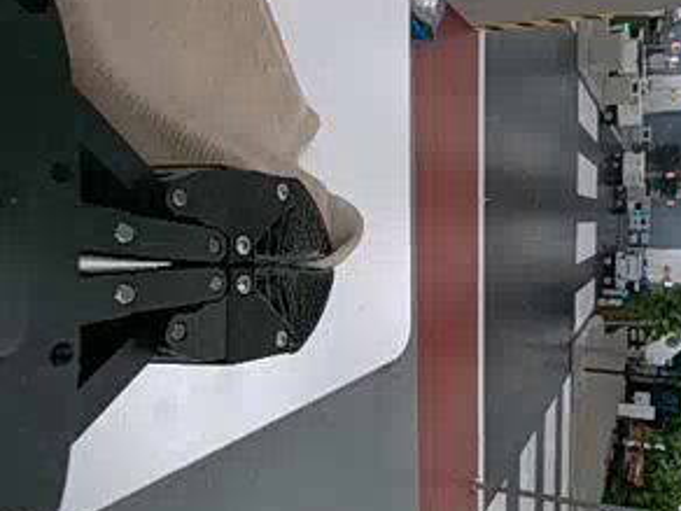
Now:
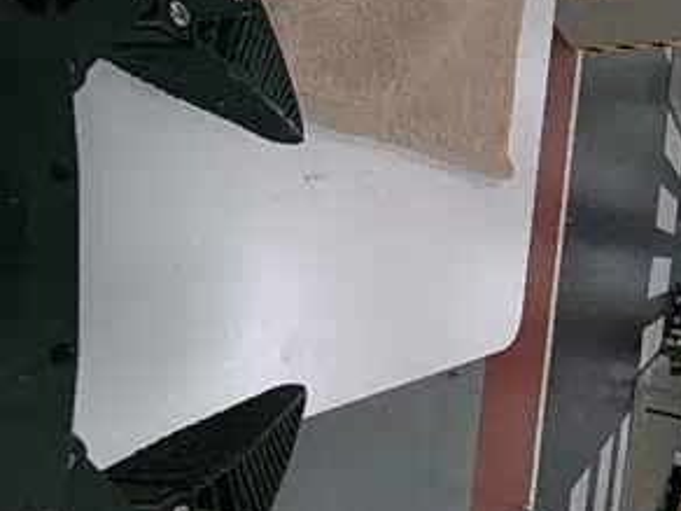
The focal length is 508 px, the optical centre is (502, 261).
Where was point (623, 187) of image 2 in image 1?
[541, 160]
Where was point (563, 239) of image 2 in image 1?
[484, 217]
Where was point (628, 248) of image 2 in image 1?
[552, 217]
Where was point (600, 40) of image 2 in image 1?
[499, 19]
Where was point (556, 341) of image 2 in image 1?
[488, 318]
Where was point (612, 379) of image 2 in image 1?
[548, 345]
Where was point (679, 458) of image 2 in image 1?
[622, 409]
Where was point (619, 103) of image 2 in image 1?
[527, 77]
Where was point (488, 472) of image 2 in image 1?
[434, 453]
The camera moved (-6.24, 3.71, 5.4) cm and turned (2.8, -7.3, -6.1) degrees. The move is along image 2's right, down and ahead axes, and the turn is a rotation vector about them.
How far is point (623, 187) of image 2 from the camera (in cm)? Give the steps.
Same point in image 1: (541, 160)
Lens distortion: small
Corrected for the turn = (541, 160) rotated by (-2.8, 7.3, 6.1) degrees = (616, 192)
Shift in x = 616 - 623 = -7 px, too small to triangulate
Depth: about 468.5 cm
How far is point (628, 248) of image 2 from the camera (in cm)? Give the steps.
Same point in image 1: (552, 217)
Lens distortion: small
Corrected for the turn = (552, 217) rotated by (-2.8, 7.3, 6.1) degrees = (621, 250)
Shift in x = 621 - 628 = -7 px, too small to triangulate
Depth: about 519.3 cm
